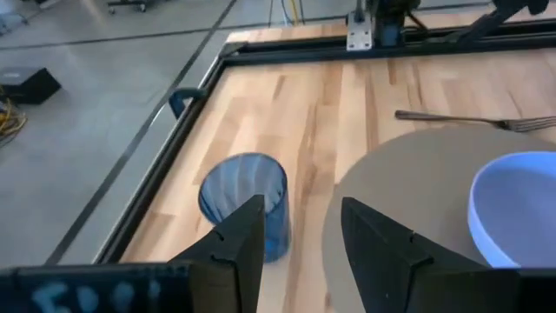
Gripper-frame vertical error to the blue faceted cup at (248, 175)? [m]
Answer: 0.068m down
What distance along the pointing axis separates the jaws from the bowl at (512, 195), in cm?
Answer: 17.7cm
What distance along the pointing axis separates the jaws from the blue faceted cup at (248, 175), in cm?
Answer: 19.1cm
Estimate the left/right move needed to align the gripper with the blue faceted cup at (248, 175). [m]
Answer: 0.047m left
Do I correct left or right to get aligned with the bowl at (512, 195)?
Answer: right
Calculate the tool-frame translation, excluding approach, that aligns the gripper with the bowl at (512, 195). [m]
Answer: 0.243m right, then 0.086m down
